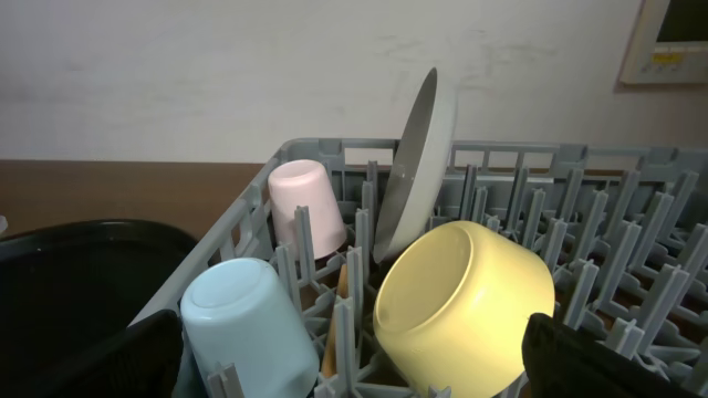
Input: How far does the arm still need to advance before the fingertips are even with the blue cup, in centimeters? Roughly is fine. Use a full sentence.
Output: The approach-axis offset between the TCP and the blue cup is 7 cm.
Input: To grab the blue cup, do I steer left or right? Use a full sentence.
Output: To line up with the blue cup, the gripper must shift left.
